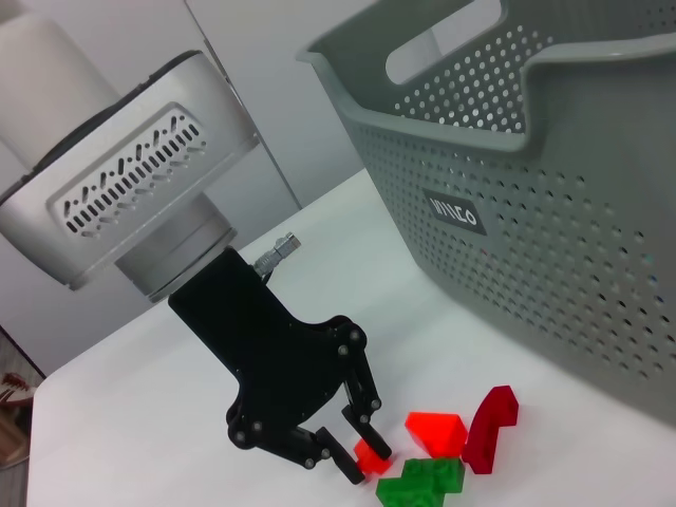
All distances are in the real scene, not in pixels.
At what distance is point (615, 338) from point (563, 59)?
0.472ft

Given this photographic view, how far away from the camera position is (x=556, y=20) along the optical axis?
527 millimetres

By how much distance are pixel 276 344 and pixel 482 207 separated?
0.125 m

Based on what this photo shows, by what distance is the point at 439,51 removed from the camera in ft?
2.566

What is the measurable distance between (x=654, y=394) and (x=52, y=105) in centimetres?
29.7

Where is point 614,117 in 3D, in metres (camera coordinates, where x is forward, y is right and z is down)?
(0.207, 0.086, -0.044)

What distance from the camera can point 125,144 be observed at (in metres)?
0.255

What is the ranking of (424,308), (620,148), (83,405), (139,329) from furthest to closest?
(139,329)
(83,405)
(424,308)
(620,148)

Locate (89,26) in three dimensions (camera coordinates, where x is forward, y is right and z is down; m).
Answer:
(0.705, -0.278, -0.250)

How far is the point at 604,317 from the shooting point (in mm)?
288

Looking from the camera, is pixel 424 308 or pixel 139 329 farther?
pixel 139 329

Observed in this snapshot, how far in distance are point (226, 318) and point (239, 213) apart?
20.56 inches

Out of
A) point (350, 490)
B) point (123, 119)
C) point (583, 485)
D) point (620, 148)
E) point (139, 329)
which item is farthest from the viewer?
point (139, 329)

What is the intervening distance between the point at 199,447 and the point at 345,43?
1.031 feet

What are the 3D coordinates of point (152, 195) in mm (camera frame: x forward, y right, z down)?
(262, -78, -25)

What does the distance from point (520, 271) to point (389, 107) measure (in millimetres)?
222

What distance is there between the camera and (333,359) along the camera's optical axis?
1.104 feet

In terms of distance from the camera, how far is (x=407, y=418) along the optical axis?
1.210 feet

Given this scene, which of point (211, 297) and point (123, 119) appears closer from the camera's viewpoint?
point (123, 119)

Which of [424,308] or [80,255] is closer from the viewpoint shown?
[80,255]

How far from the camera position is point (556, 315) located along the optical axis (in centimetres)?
32.3

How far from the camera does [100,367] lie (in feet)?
2.163

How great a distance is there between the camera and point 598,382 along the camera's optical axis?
1.095 ft
